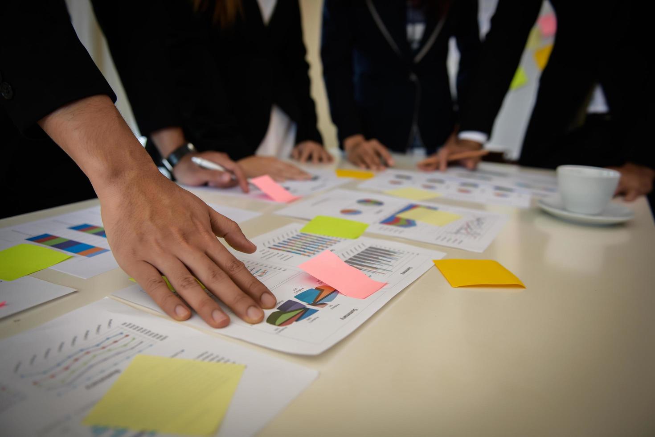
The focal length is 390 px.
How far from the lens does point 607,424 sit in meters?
0.31

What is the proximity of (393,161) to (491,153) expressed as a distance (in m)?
1.99

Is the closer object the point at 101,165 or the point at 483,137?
the point at 101,165

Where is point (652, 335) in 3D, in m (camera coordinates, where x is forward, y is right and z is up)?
(0.44, 0.36, -0.13)

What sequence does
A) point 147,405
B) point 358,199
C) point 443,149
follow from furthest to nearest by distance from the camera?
point 443,149
point 358,199
point 147,405

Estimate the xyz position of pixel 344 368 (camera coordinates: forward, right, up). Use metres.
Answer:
(0.35, 0.02, -0.13)

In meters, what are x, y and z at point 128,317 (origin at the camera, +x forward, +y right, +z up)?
(0.42, -0.21, -0.10)

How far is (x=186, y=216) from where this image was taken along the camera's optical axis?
489mm

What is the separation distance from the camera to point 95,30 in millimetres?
2008

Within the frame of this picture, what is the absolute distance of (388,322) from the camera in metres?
0.43

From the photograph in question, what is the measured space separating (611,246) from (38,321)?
2.85ft

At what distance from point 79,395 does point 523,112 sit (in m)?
3.52

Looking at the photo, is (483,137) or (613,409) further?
(483,137)

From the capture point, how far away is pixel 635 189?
3.47 feet

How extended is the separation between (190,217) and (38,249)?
276 millimetres

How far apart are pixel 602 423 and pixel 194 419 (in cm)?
31

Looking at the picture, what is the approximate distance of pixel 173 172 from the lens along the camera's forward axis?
1091 mm

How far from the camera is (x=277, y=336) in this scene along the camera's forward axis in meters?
0.38

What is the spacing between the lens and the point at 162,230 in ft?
1.52

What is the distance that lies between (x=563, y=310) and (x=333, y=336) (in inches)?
11.5

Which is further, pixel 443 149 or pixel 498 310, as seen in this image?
pixel 443 149

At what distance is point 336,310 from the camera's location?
441 mm

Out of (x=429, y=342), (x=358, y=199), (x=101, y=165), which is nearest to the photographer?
(x=429, y=342)
